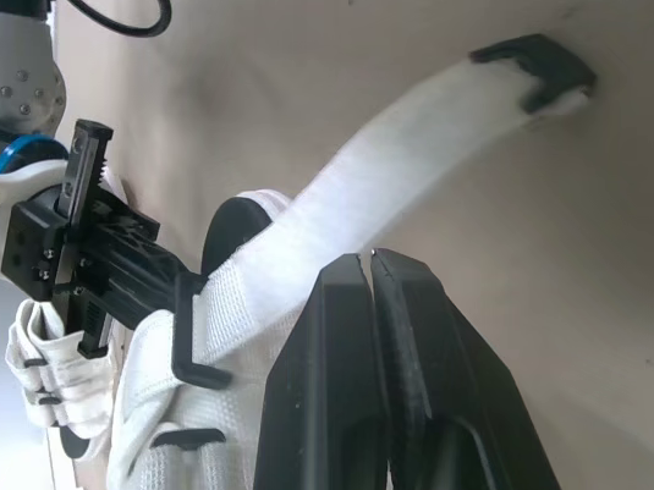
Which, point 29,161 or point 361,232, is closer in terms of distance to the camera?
point 361,232

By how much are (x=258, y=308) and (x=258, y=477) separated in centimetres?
8.0

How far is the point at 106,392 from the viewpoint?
432 millimetres

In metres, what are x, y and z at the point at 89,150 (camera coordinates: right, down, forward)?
(-0.102, -0.040, 0.206)

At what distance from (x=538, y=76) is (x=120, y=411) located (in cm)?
15.0

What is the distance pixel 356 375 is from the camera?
0.061 metres

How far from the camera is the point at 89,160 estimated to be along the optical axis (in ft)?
0.682

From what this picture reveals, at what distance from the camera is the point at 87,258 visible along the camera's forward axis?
216 millimetres

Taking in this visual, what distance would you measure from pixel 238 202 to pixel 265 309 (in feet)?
0.281

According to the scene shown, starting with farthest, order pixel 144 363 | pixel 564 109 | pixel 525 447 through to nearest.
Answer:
pixel 144 363 > pixel 564 109 > pixel 525 447

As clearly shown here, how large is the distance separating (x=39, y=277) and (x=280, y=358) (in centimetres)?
18.3

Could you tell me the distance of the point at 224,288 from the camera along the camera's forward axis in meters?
0.146

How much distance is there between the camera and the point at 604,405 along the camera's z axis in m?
0.117

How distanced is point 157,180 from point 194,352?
24.5 cm

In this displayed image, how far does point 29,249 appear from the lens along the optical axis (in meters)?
0.206

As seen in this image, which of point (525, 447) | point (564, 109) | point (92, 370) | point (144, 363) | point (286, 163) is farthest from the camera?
point (92, 370)

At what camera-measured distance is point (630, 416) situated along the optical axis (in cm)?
11.3

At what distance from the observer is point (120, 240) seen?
21.4 centimetres

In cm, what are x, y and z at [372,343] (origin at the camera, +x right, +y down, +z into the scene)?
(0.6, 1.3, 6.6)

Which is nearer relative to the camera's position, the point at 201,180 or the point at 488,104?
the point at 488,104

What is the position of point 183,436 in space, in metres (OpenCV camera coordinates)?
(-0.040, 0.054, 0.134)

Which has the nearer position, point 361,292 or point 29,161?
point 361,292

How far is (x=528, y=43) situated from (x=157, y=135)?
298mm
